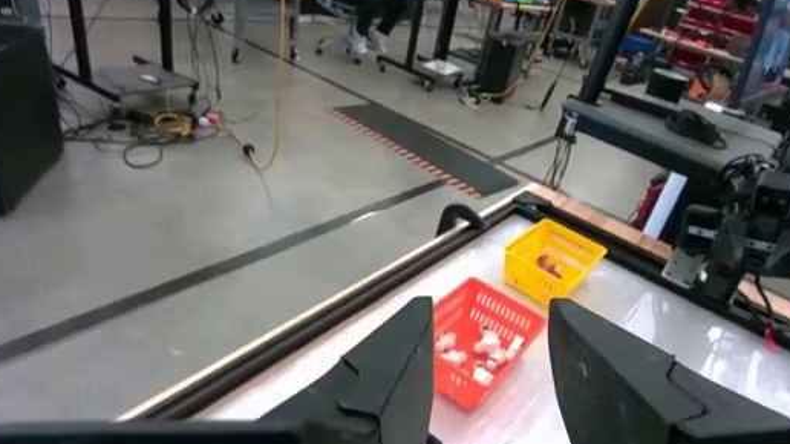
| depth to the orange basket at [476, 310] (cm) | 63 |
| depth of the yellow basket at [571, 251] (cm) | 81 |
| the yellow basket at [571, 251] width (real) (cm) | 12 |
